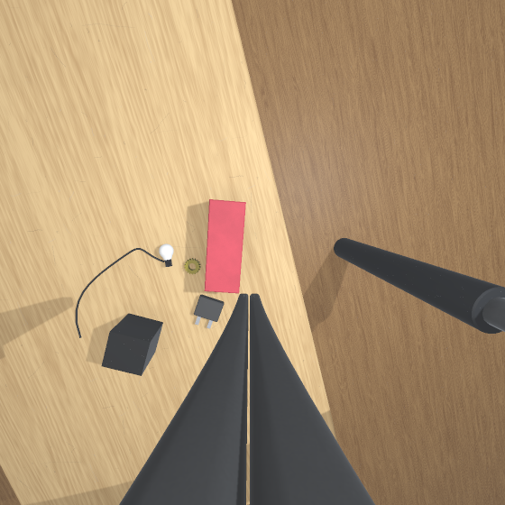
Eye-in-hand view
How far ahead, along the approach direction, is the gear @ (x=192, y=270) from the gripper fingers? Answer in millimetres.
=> Roughly 307 mm.
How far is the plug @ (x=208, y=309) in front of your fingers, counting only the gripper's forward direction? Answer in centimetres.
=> About 29.8 cm, forward only.
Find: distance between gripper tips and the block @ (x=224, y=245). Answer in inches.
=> 10.2 in away.
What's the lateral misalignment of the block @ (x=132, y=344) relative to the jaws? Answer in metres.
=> Something like 0.180 m left.
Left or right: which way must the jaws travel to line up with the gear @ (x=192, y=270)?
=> Confirmed: left.
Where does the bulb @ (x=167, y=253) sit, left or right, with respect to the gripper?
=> The bulb @ (x=167, y=253)? left.
